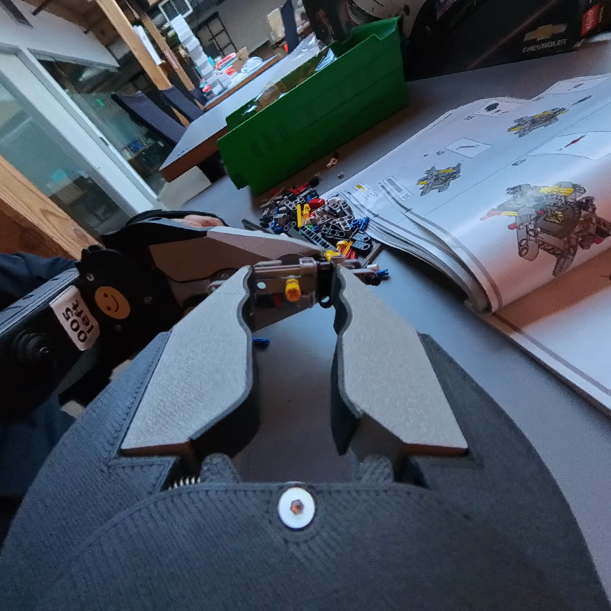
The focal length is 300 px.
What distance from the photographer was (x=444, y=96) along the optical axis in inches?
16.01

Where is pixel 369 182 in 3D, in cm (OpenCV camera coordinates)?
(7.1, -14.0, 34.3)

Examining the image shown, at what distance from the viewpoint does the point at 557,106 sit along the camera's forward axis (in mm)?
256

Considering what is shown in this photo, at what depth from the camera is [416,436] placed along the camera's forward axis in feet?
0.218

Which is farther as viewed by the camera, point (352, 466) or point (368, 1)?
point (368, 1)

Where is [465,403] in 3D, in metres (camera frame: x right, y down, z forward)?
(0.037, 0.023, 0.074)

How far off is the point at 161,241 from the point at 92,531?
0.155 meters

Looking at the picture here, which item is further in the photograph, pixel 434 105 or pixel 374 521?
pixel 434 105

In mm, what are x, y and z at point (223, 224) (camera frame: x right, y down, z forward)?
(-72, -71, 260)

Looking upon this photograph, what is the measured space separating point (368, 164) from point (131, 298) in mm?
317

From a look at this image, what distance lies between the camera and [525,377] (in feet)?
0.485

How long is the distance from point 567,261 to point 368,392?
0.138 m

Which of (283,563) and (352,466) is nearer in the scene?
(283,563)

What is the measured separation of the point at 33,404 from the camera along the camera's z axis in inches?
5.73

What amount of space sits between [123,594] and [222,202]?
1.994ft

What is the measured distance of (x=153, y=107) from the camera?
1.263 metres

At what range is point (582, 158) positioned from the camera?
6.30 inches

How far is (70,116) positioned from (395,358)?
18.635 feet

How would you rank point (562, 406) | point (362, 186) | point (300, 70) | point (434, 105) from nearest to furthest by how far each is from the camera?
point (562, 406) < point (362, 186) < point (434, 105) < point (300, 70)

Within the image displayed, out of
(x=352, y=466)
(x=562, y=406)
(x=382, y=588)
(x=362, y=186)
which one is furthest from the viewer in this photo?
(x=362, y=186)

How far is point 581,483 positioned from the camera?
0.117 meters

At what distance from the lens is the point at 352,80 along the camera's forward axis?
407 mm

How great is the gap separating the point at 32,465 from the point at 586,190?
16.34 inches
